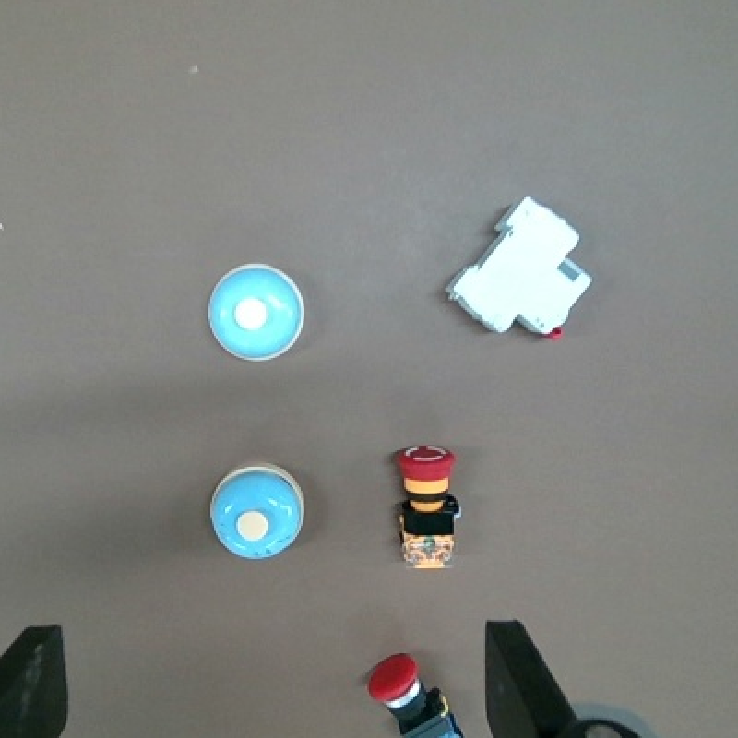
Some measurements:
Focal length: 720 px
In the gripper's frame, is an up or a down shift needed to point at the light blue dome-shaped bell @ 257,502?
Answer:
down
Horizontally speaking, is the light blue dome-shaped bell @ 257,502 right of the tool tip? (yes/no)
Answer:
no
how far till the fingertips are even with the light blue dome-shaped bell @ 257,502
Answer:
0.301 m
